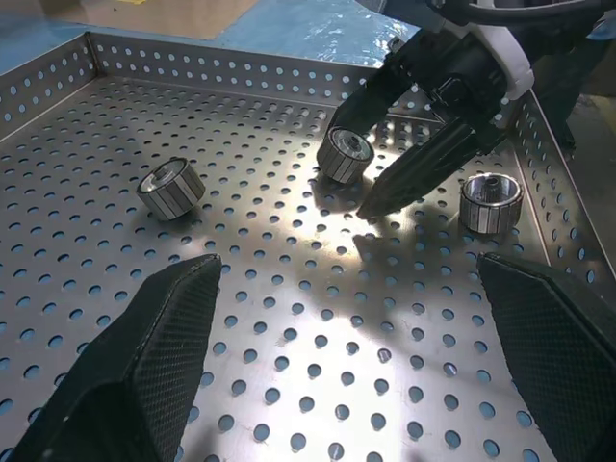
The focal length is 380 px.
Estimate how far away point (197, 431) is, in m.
0.152
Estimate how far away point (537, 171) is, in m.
0.253
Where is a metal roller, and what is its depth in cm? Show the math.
Position in the image: (171, 188)
Endpoints: (147, 205), (195, 173)
Size in pixels = √((195 − 147)² + (205 − 173)²) = 58 px
True size ≈ 3.3 cm
Distance = focal length × true size ÷ size in pixels = 380 × 3.3 ÷ 58 = 21.6 cm
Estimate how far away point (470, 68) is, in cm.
19.1
